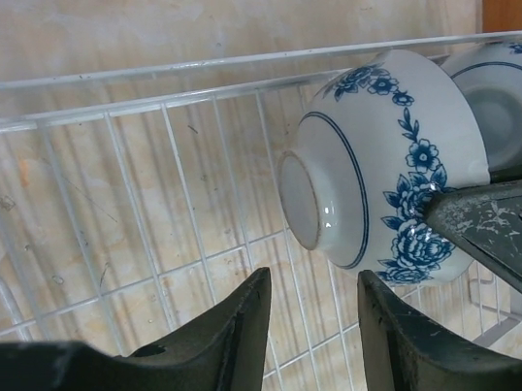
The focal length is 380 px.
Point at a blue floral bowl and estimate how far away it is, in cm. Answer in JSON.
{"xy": [388, 136], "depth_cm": 13.8}
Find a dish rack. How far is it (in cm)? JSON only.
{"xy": [138, 211], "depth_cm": 22.6}
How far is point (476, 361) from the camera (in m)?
0.065
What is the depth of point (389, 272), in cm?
15.8
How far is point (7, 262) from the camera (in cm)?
19.5
